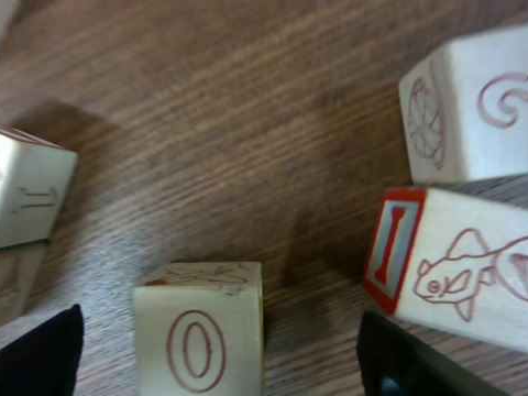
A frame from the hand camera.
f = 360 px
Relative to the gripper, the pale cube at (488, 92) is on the right.
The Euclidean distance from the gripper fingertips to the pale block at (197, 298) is 0.019 meters.
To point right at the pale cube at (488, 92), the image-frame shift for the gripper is up.
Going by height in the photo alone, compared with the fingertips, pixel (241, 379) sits lower.
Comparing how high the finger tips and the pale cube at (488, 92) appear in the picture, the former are lower.
